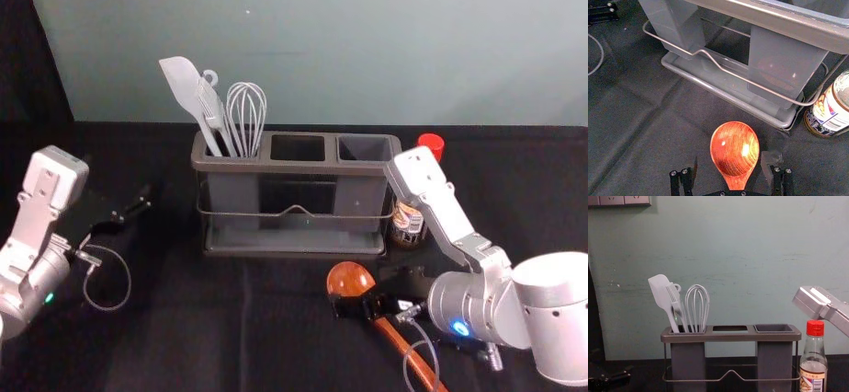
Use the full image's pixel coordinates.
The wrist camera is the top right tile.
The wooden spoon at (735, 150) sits 20.2 centimeters from the camera.
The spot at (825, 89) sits 24.5 centimeters from the camera.
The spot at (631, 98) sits 27.5 centimeters from the camera.
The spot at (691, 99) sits 25.9 centimeters from the camera.
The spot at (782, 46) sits 12.2 centimeters from the camera.
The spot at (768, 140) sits 22.0 centimeters from the camera.
